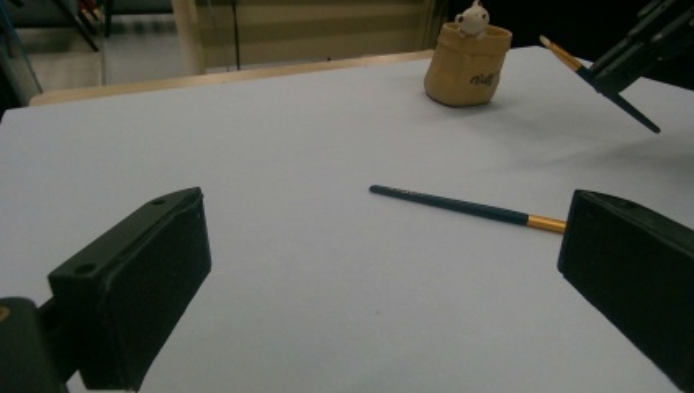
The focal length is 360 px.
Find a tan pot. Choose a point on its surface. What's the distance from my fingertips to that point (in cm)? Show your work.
Where the fingertips would meet: pixel (378, 202), depth ≈ 11.2 cm
Tan pot: pixel (468, 66), depth ≈ 37.8 cm
Ahead = object depth - fingertip depth = 37.8 - 11.2 = 26.6 cm
Right of the fingertips ≈ 12.0 cm
Down from the fingertips ≈ -14.1 cm
Distance = sqrt(ahead^2 + right^2 + down^2) = sqrt(26.6^2 + 12.0^2 + (-14.1)^2) = 32.4 cm
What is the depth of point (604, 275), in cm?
7.8
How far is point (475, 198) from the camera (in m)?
0.265
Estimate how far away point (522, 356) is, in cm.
16.6
